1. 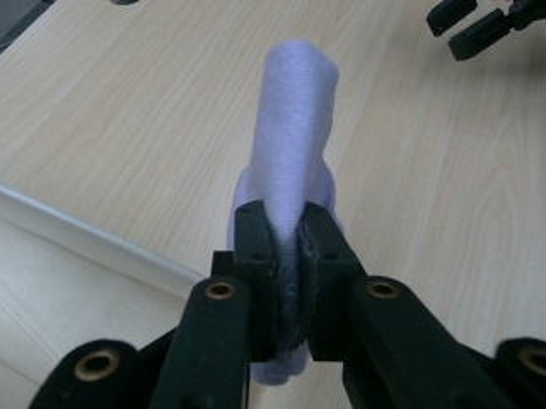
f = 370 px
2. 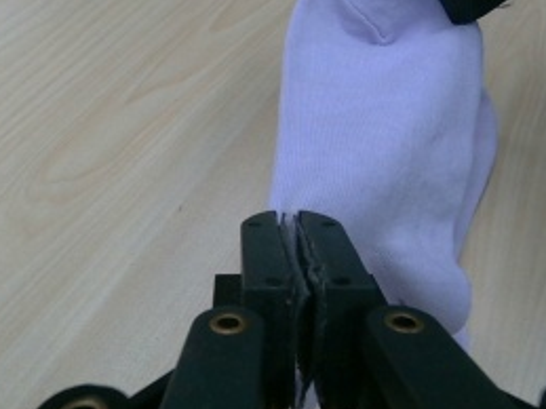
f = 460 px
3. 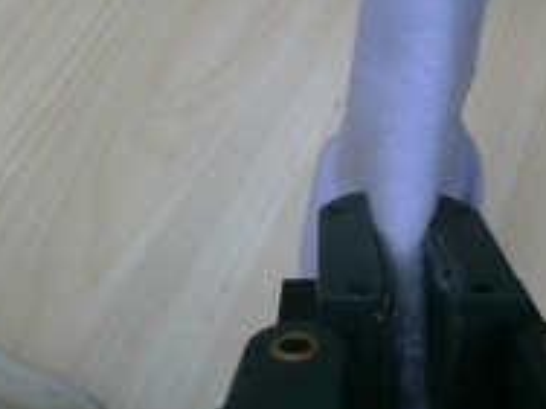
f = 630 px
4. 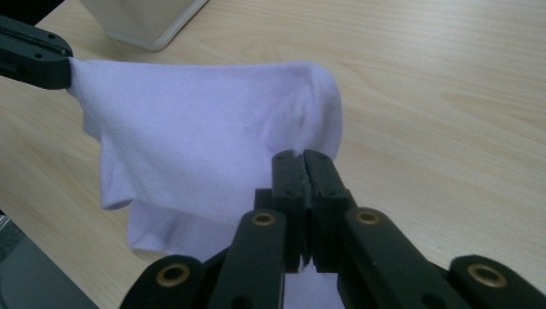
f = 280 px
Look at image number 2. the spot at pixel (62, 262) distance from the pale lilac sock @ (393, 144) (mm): 159
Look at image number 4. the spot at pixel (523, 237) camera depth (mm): 160
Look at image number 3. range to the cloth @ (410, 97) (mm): 90
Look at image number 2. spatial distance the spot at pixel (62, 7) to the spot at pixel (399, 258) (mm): 307
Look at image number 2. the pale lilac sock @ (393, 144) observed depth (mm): 138
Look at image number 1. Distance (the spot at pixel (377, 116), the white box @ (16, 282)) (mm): 340
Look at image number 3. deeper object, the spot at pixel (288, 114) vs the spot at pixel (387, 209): spot at pixel (288, 114)
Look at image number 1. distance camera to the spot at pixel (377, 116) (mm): 353
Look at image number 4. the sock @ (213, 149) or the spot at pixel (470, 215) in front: sock @ (213, 149)
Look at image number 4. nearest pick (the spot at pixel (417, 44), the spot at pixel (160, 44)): spot at pixel (417, 44)
